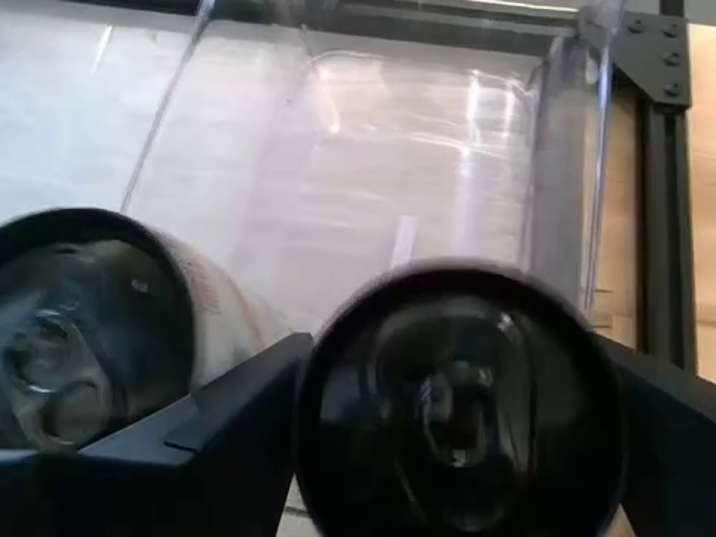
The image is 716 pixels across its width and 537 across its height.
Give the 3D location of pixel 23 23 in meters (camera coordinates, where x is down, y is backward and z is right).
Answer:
(-0.154, -0.321, -0.209)

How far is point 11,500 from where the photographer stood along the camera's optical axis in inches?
1.48

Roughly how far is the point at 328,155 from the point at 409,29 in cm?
9.3

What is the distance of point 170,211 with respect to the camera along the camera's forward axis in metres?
0.28

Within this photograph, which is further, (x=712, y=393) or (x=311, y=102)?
(x=311, y=102)

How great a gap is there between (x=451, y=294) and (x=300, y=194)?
0.18m

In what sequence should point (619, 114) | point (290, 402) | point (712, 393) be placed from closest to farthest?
point (712, 393) → point (290, 402) → point (619, 114)

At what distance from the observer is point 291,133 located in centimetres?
28.5

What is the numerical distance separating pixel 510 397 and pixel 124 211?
0.25 metres

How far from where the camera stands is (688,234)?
23.7 centimetres

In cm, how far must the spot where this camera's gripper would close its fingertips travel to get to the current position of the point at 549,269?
16.3

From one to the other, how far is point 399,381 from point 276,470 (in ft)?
0.09

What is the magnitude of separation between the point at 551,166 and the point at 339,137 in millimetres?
123

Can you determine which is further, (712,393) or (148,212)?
(148,212)

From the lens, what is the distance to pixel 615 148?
261mm

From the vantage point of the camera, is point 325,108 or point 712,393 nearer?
point 712,393

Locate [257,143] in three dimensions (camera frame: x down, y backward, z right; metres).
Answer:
(-0.072, -0.285, -0.057)

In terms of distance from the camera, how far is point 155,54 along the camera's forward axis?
30.8 centimetres

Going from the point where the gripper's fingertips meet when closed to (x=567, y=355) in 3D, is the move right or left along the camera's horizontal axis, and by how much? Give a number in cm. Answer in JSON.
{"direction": "right", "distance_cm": 2.2}

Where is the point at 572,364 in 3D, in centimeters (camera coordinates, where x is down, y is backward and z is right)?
(2.0, -9.5, 4.4)

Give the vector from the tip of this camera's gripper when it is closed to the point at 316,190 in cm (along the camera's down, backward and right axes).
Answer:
(-6.2, -16.6, -4.3)

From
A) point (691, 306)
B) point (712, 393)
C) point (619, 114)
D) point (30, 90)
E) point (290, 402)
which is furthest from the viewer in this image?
point (30, 90)

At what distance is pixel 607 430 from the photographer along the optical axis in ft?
0.28

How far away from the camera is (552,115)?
0.890 ft

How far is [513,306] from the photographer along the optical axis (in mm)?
100

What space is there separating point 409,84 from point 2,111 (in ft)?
0.79

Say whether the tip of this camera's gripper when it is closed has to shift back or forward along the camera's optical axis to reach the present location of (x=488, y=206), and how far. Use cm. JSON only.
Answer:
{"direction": "forward", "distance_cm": 15.7}
